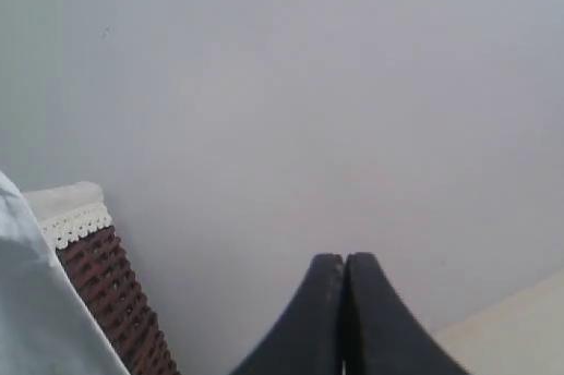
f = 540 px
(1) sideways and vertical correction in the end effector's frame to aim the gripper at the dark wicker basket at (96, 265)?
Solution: To line the gripper up with the dark wicker basket at (96, 265) in its own frame, it should move 8.5 in to the left and 7.7 in down.
